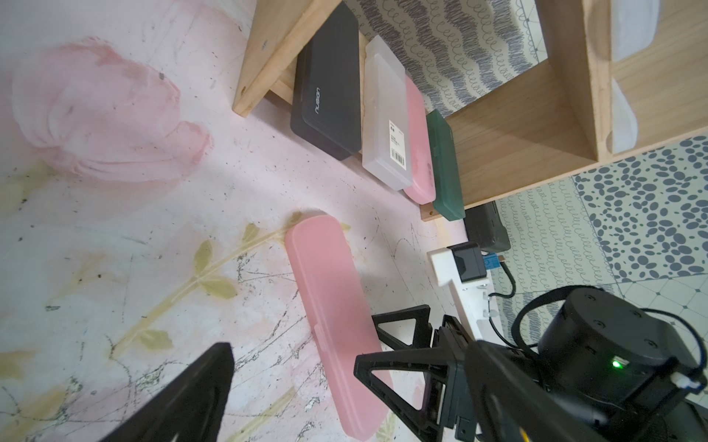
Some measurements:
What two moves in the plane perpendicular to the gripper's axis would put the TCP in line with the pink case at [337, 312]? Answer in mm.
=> left 12 millimeters; down 117 millimeters
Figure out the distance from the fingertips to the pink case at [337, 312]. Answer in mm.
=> roughly 174 millimeters
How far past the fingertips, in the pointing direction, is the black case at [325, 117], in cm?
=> roughly 16.9 centimeters
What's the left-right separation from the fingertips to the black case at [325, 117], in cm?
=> left 2.1 centimeters
